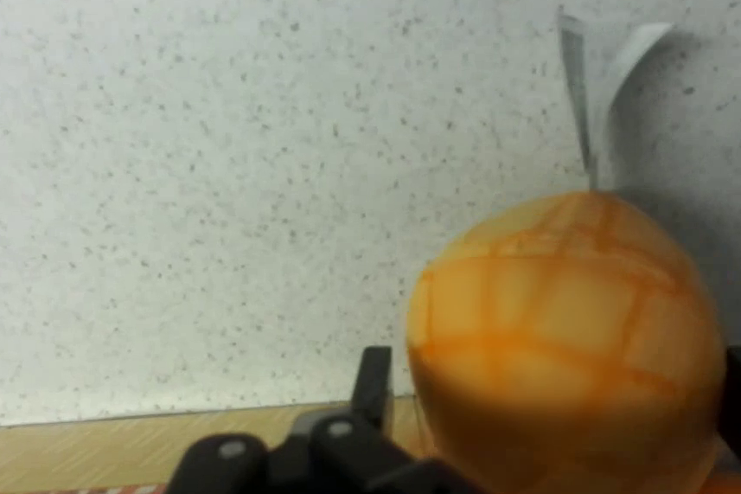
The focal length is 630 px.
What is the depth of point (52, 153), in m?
0.204
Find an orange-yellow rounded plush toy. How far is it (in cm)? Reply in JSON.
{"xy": [566, 357], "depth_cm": 12.6}
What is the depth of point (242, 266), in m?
0.214
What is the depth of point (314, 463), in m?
0.114
